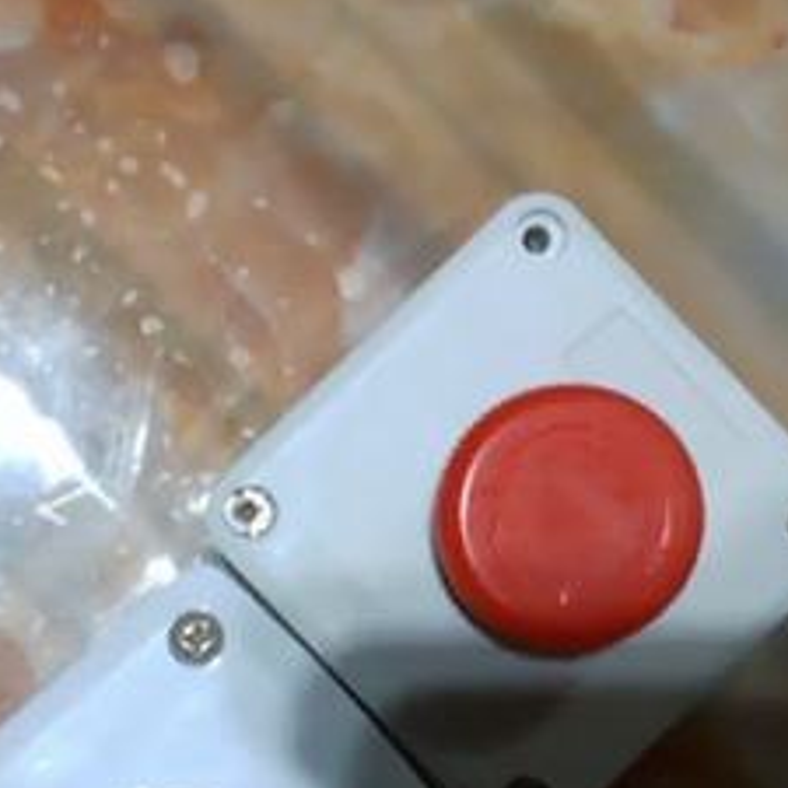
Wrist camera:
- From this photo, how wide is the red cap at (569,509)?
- 0.034 meters.
